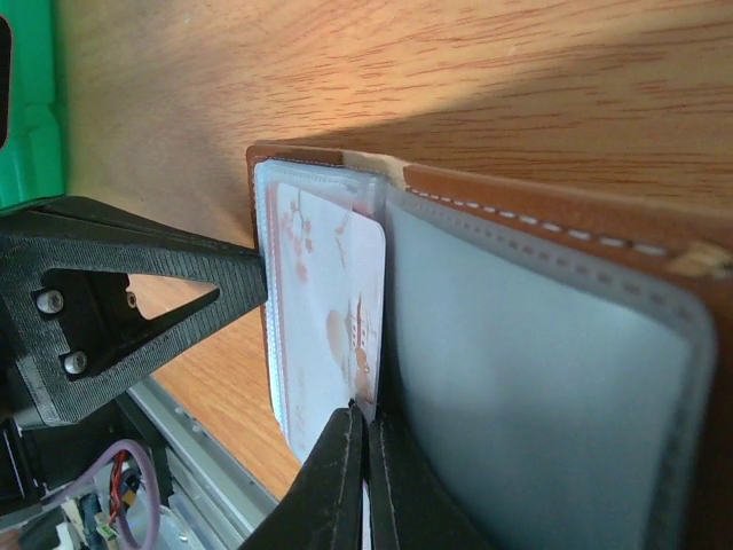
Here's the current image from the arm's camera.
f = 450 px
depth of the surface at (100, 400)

~14.2 cm

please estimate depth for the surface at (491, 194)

~8.1 cm

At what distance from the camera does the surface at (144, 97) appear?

~21.0 cm

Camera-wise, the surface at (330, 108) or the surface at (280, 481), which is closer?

The surface at (330, 108)

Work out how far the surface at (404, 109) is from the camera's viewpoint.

~10.1 cm

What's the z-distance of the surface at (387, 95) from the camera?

~10.4 cm

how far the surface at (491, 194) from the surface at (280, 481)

~17.0 cm

